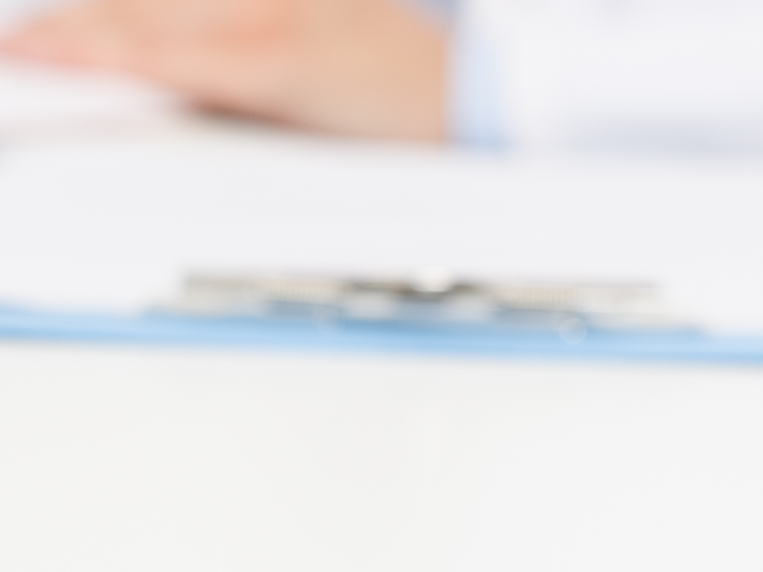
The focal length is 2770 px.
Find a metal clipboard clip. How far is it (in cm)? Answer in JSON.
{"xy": [428, 301], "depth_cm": 54.2}
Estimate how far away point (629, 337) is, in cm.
53.5
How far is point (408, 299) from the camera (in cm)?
54.2
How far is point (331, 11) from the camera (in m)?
0.786
